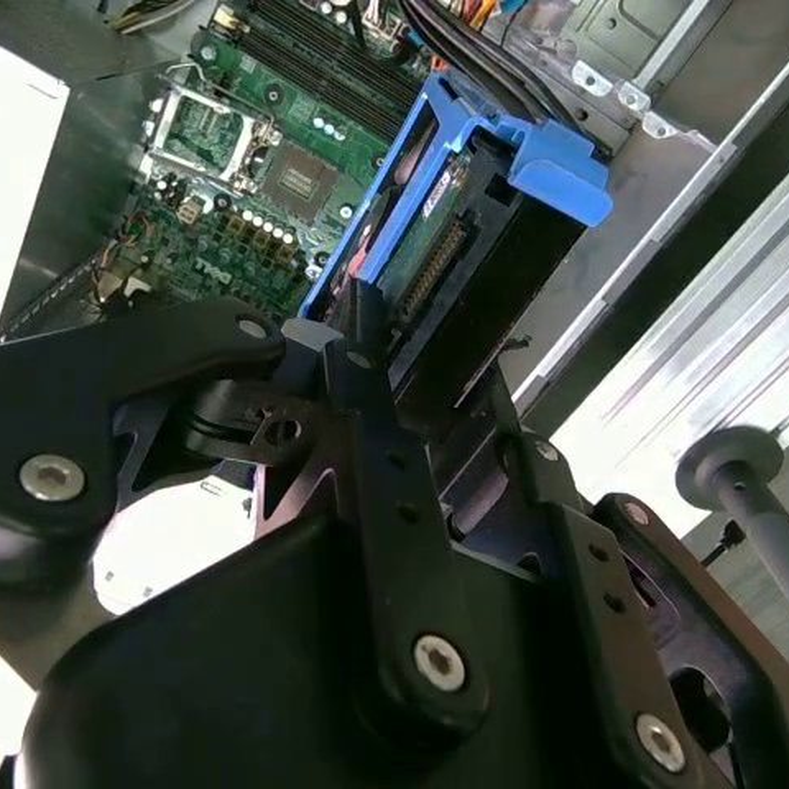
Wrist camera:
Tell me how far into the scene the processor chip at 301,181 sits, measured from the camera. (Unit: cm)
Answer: 41.1 centimeters
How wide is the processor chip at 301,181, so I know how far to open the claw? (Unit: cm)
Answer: 4.0 centimeters
